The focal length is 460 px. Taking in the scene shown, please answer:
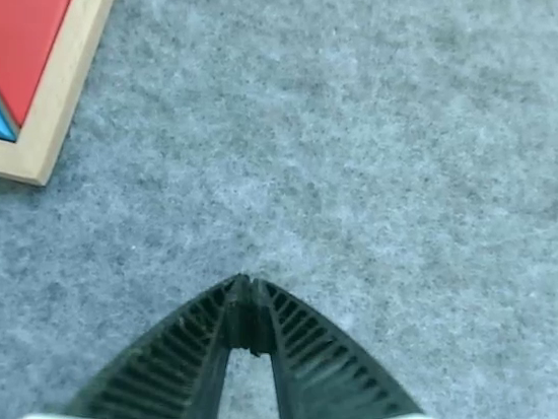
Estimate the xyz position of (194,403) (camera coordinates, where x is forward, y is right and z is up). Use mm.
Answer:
(82, -15, -34)

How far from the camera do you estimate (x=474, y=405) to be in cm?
14.6

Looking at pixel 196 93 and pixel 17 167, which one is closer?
pixel 17 167

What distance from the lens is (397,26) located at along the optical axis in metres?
0.172

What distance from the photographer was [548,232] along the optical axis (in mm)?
160

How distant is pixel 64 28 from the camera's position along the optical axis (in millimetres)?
148

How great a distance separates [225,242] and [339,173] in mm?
45

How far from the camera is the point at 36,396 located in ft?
0.426

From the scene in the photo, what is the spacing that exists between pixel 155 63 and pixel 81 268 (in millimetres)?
73

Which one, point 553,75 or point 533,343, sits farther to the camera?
point 553,75

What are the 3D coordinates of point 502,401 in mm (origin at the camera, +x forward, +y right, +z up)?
(147, 71, -61)

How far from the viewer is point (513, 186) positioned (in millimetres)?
163

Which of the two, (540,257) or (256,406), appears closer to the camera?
(256,406)

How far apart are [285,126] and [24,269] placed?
0.306 feet

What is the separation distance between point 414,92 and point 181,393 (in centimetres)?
13.1

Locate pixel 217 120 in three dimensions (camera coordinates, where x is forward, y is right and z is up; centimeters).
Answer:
(15.6, -2.1, 3.1)

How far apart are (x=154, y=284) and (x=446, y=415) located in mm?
100

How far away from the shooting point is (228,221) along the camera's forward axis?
14.9 cm

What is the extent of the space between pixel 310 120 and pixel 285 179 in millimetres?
24

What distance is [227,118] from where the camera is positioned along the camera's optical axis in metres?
0.157

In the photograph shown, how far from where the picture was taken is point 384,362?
5.74 inches
